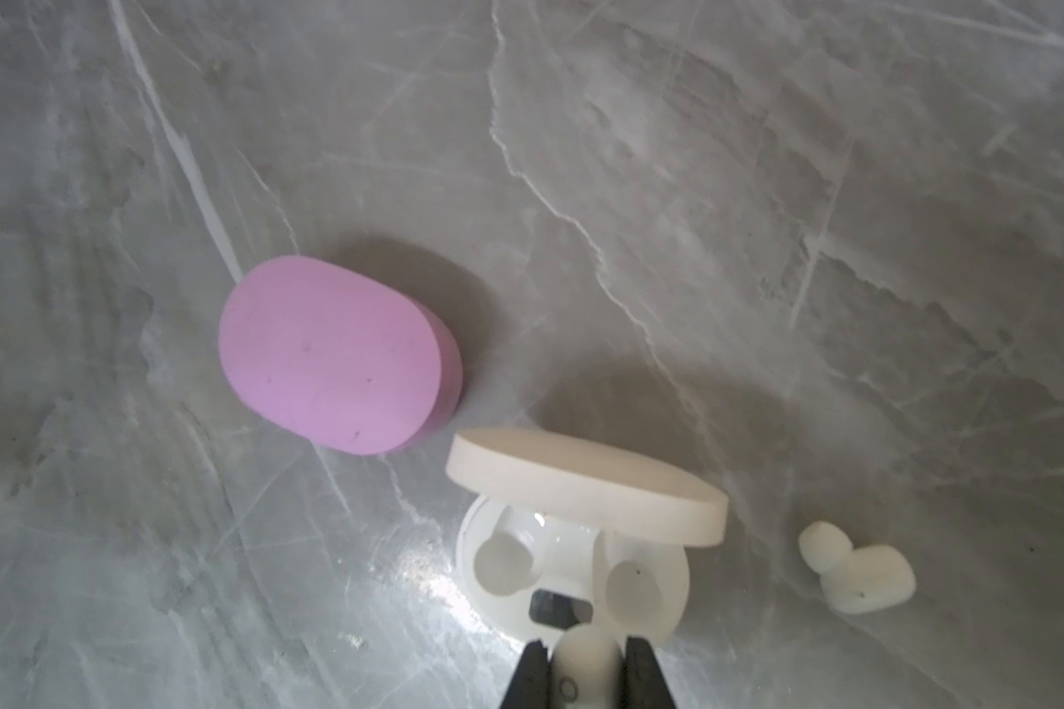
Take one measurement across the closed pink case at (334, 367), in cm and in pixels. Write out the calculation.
Physical size ≈ 4.0 cm
Edge pixels: (303, 437), (375, 280)
Size in the image = √((375 − 303)² + (437 − 280)²) = 173 px
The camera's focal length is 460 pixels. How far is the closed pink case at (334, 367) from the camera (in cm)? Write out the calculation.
Depth = focal length × physical size / size in the image = 460 × 4.0 / 173 = 10.6 cm
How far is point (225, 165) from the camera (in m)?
0.142
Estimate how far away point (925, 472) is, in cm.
12.7
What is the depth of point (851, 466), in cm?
12.8
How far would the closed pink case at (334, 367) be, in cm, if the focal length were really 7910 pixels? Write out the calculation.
Depth = focal length × physical size / size in the image = 7910 × 4.0 / 173 = 182.9 cm
